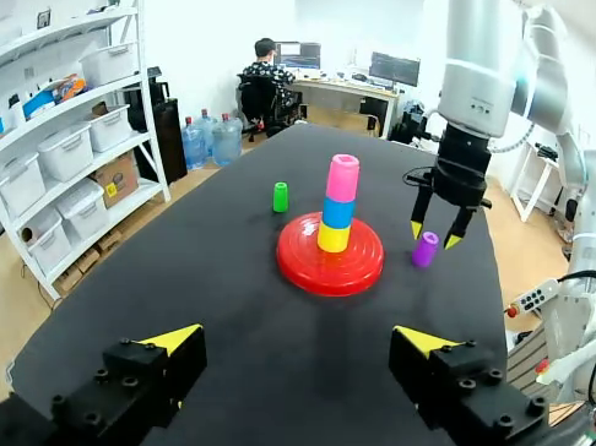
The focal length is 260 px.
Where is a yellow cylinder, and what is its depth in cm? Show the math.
Location: (331, 239)
Edge pixels: (318, 236), (347, 241)
Size in pixels = sqrt((347 - 318)^2 + (241 - 236)^2) = 29 px
True size: about 4.4 cm
Distance = focal length * true size / size in pixels = 260 * 4.4 / 29 = 39.4 cm
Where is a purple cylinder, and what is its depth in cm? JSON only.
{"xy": [427, 248], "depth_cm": 37.8}
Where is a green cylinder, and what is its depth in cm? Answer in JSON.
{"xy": [280, 188], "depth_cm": 47.5}
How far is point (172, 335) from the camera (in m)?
0.090
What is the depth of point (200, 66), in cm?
202.6
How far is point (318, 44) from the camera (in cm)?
248.6
